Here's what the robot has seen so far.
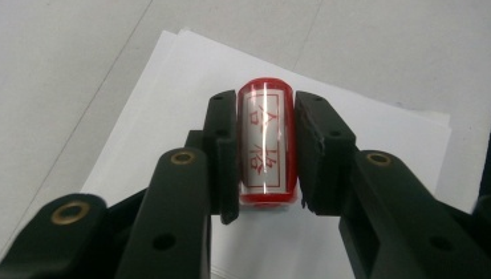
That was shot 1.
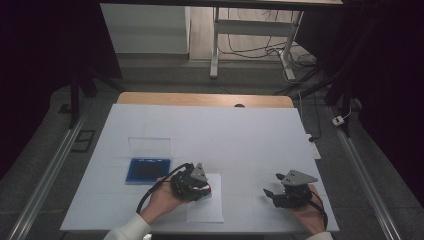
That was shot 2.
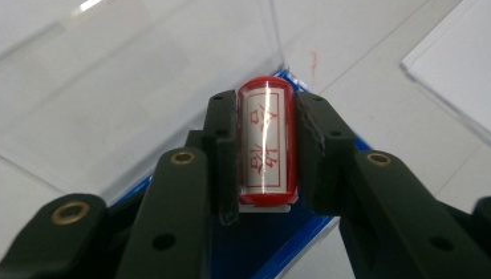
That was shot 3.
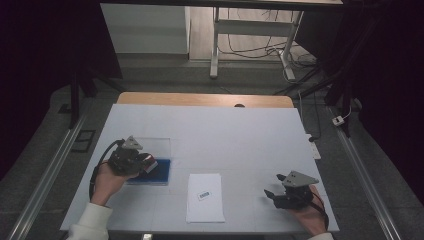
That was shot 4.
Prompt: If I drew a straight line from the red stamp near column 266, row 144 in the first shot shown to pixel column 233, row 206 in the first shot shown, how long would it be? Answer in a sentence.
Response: I get 2.6 cm.

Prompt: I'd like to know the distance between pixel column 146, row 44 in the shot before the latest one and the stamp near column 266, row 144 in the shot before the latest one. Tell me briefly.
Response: Somewhere around 14.4 cm.

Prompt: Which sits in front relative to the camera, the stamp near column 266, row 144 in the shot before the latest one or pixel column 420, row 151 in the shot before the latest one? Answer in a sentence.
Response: The closer one is the stamp near column 266, row 144 in the shot before the latest one.

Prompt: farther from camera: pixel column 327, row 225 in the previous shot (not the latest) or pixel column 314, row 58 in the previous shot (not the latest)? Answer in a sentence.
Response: Pixel column 314, row 58 in the previous shot (not the latest) is farther.

